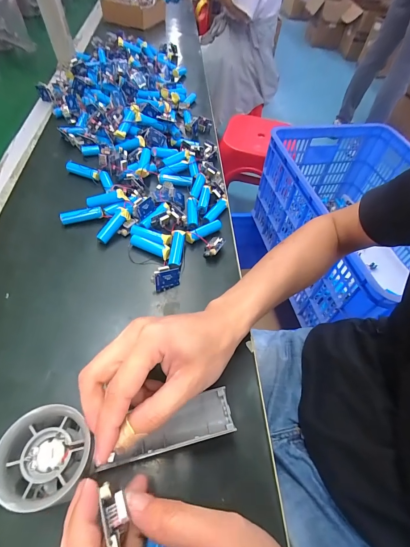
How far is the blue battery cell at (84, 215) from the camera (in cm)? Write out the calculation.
Opposite edges: (60, 220), (103, 211)
Physical span ~ 5.8 cm
Apparent span = sqrt((103 - 60)**2 + (220 - 211)**2) = 44 px
Focal length ~ 280 px
Depth = focal length * physical span / apparent span = 280 * 5.8 / 44 = 36.9 cm
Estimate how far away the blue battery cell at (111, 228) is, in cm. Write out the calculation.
Opposite edges: (127, 209), (98, 240)
Physical span ~ 5.3 cm
Apparent span = sqrt((127 - 98)**2 + (240 - 209)**2) = 42 px
Depth = focal length * physical span / apparent span = 280 * 5.3 / 42 = 35.3 cm
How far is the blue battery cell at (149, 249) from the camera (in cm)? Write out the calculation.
Opposite edges: (130, 236), (168, 254)
Physical span ~ 5.2 cm
Apparent span = sqrt((168 - 130)**2 + (254 - 236)**2) = 42 px
Depth = focal length * physical span / apparent span = 280 * 5.2 / 42 = 34.7 cm
